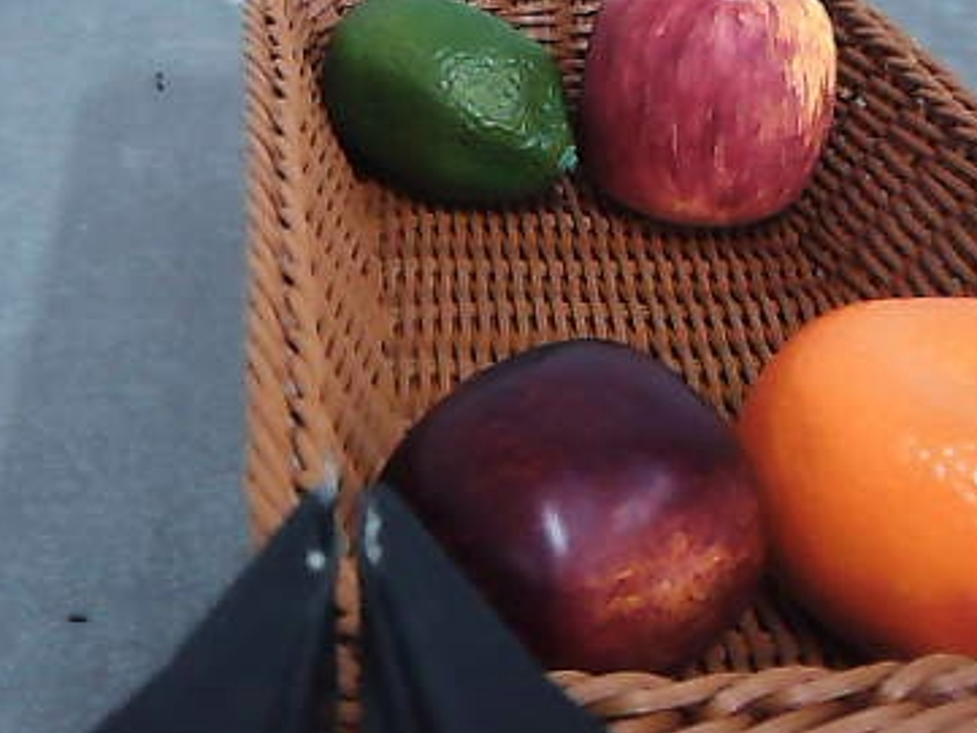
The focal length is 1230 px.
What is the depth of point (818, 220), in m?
0.36
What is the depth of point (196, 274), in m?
0.36
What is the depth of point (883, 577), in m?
0.21
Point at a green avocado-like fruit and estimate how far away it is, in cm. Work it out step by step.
Pixel: (442, 96)
Opposite edges: (330, 44), (572, 165)
Size in pixels = sqrt((572 - 330)^2 + (165 - 44)^2) = 271 px
Real size ≈ 8.1 cm
Distance from the camera = focal length * real size / size in pixels = 1230 * 8.1 / 271 = 36.8 cm
